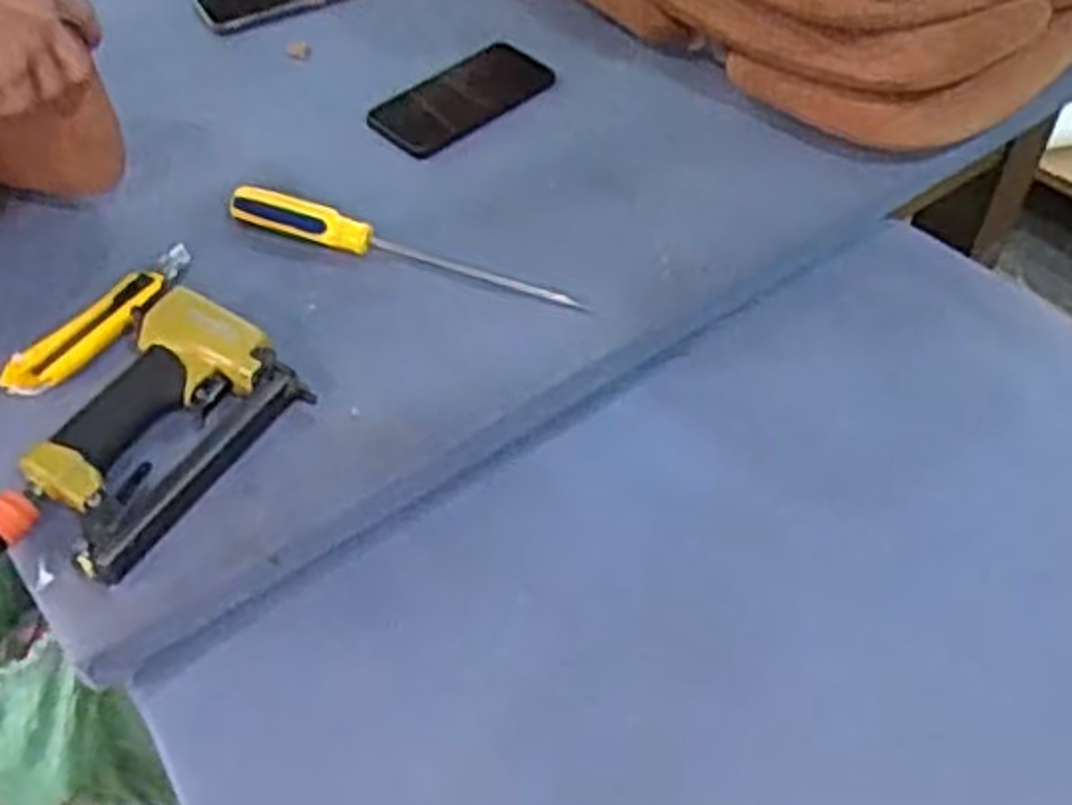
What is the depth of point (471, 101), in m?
1.00
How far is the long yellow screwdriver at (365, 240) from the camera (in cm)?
85.4
